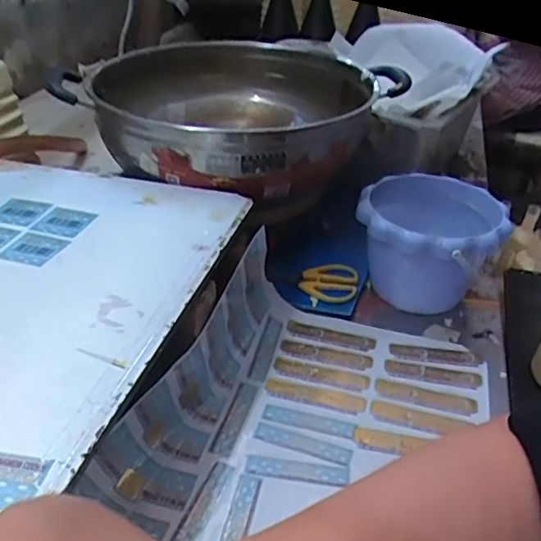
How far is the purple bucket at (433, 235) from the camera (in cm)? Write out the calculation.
Endpoints: (357, 220), (511, 221)
True span ≈ 17.6 cm
Span in the image = √((511 − 357)² + (221 − 220)²) = 154 px
Focal length ≈ 570 px
Depth = focal length × true span / span in the image = 570 × 17.6 / 154 = 65.1 cm
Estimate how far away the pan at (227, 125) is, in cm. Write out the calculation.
Endpoints: (50, 69), (359, 145)
True span ≈ 39.3 cm
Span in the image = √((359 − 50)² + (145 − 69)²) = 318 px
Depth = focal length × true span / span in the image = 570 × 39.3 / 318 = 70.4 cm
